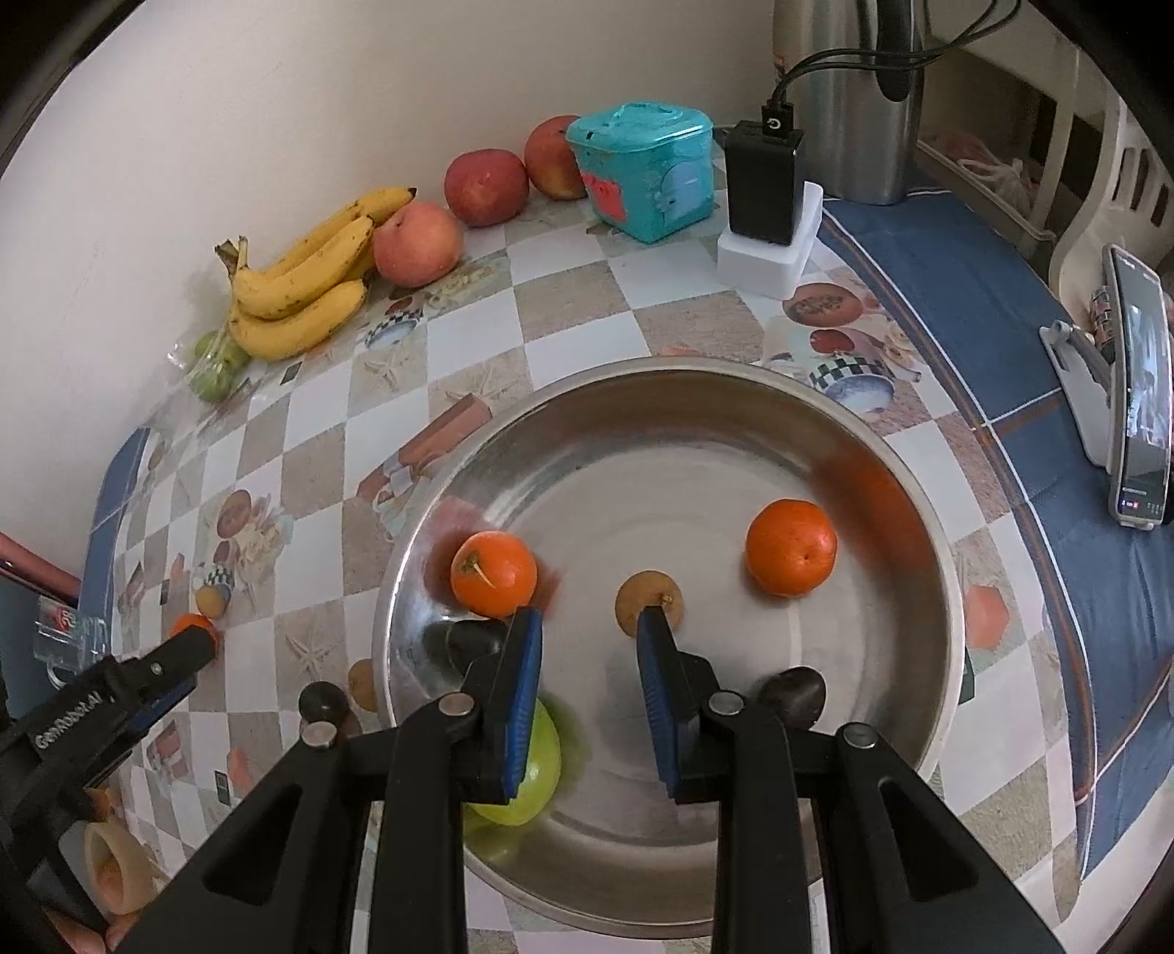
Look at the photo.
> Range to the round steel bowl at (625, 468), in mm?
207 mm
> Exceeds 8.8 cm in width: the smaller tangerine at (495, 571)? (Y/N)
N
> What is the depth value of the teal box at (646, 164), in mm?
213 mm
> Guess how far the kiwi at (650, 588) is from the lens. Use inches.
6.4 in
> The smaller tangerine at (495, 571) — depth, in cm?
17.3 cm
